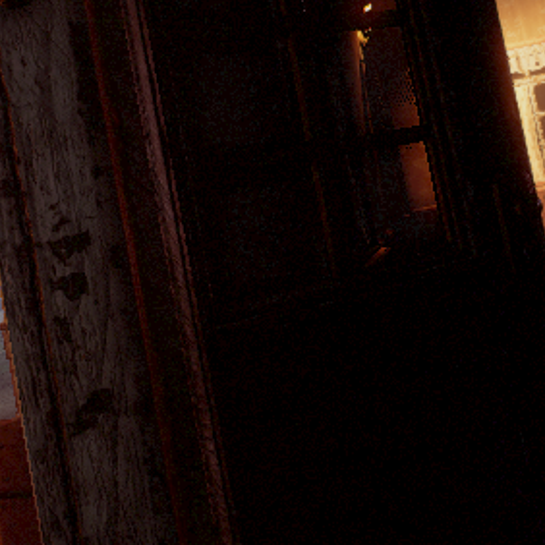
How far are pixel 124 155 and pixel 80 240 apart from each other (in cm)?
19

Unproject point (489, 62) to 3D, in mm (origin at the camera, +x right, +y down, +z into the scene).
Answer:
(561, -541, 1469)

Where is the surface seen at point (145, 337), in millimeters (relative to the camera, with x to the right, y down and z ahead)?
(-216, 101, 1240)

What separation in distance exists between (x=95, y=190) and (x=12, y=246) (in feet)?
0.65

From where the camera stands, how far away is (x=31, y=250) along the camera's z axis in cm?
131

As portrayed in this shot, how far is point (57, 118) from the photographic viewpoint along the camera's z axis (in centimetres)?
125

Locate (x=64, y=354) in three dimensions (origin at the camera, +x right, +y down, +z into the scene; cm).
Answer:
(-37, 13, 132)

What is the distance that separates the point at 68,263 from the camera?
129 cm

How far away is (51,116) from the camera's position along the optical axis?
1.25 meters

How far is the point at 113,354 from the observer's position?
4.23 feet

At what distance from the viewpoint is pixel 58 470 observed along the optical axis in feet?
4.46

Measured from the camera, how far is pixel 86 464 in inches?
52.8

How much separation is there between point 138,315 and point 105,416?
207mm

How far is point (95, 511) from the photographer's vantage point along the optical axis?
135 centimetres

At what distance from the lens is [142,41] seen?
1.25 meters
